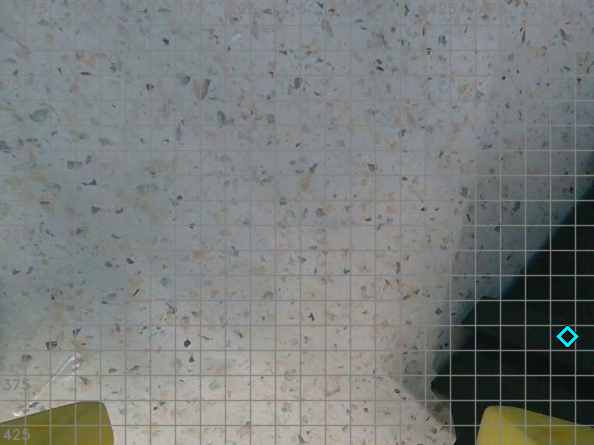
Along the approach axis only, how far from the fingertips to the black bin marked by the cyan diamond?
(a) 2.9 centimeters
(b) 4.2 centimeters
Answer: (b)
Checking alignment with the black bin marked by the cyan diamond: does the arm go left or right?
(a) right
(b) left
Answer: (a)
